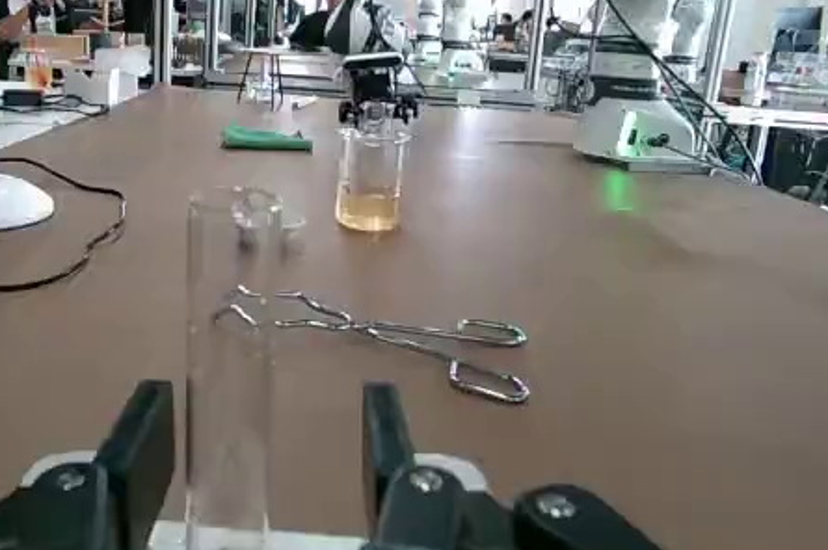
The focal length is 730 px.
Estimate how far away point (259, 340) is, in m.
0.140
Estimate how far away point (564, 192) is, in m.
0.996
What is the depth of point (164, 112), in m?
1.508
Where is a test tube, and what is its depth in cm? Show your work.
Pixel: (233, 222)
Opposite edges: (186, 401), (270, 403)
Size in pixels = √((270 − 186)² + (403 − 401)²) = 84 px
True size ≈ 1.6 cm
Depth = focal length × true size ÷ size in pixels = 730 × 1.6 ÷ 84 = 13.9 cm
